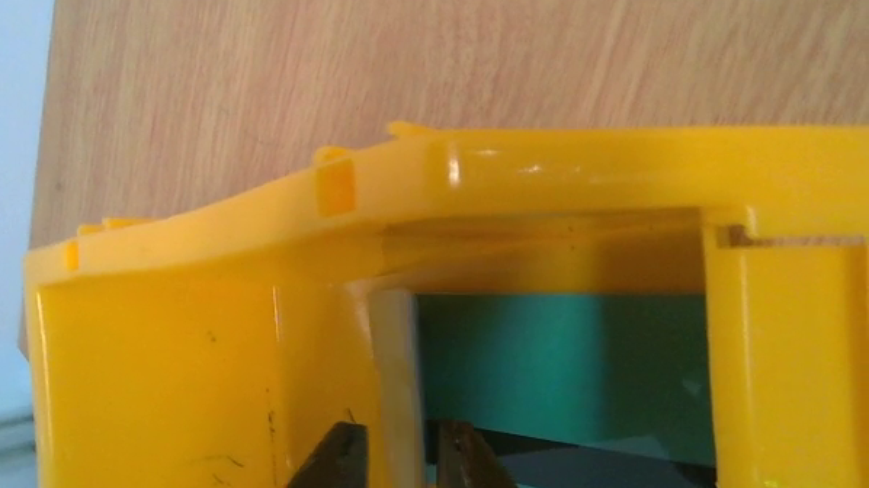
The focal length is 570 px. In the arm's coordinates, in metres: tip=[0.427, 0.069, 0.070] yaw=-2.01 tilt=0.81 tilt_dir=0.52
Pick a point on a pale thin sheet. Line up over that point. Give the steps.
Pale thin sheet: at (391, 373)
Where the gripper would land: (542, 395)
Offset right in the image ≈ -0.047 m
Offset up in the image ≈ -0.002 m
Image right, in the arm's axes = (cos(yaw), sin(yaw)) = (cos(-2.01), sin(-2.01)) = (-0.425, -0.905)
Image up, in the arm's axes = (-sin(yaw), cos(yaw)) = (0.905, -0.425)
Move = offset right * image right + offset up * image up = -0.047 * (-0.425, -0.905) + (-0.002) * (0.905, -0.425) = (0.018, 0.043) m
Target = tip + move = (0.427, 0.069) + (0.018, 0.043) = (0.445, 0.112) m
Distance to move = sqrt(0.018^2 + 0.043^2) = 0.047 m
Lined up before moving (within 0.02 m)? 0.047 >= 0.02, so no
